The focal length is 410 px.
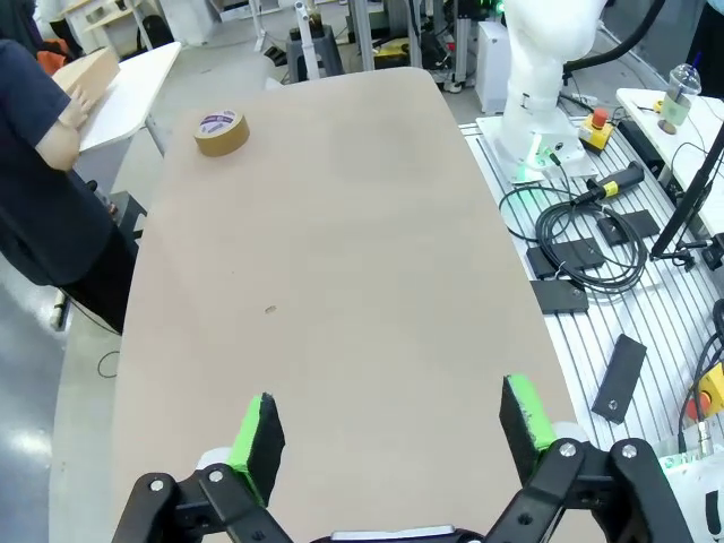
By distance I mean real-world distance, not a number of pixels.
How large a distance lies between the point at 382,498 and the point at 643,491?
1.267ft

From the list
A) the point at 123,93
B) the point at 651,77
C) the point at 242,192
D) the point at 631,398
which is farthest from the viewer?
the point at 651,77

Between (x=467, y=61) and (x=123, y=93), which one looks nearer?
(x=123, y=93)

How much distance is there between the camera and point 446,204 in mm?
622

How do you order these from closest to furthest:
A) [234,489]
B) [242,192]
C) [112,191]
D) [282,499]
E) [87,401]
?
1. [234,489]
2. [282,499]
3. [242,192]
4. [87,401]
5. [112,191]

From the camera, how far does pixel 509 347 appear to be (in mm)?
482

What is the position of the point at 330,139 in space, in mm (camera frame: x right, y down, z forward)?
(-56, -259, 742)

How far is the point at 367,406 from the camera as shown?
0.461 meters

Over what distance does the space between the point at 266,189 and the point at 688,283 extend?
852 millimetres

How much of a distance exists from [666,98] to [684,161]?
0.166 meters

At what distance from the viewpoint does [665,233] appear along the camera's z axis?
0.553m

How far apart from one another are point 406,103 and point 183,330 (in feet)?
1.991

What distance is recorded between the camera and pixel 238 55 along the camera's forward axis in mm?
3074

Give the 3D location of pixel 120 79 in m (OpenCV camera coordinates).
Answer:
(-0.830, -0.683, 1.129)

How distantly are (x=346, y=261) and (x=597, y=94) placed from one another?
276.9cm

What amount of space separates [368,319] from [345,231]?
0.154 metres

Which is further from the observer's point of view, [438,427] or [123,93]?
[123,93]

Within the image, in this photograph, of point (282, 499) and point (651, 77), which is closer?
point (282, 499)

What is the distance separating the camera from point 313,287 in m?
0.558

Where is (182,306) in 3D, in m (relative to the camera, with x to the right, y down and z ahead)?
(-0.262, 0.043, 0.566)

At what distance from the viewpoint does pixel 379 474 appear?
417 mm

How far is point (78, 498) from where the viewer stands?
1.186 m

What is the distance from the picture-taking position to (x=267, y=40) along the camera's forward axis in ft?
10.511
